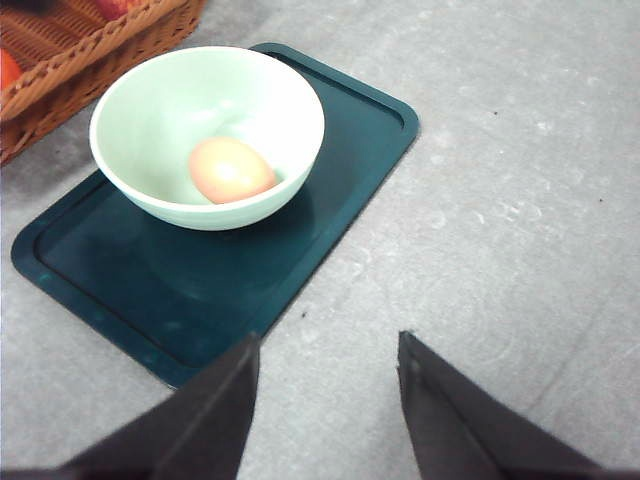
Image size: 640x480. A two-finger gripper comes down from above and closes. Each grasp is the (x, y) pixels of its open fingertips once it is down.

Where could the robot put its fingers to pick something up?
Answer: [[88, 175], [209, 157]]

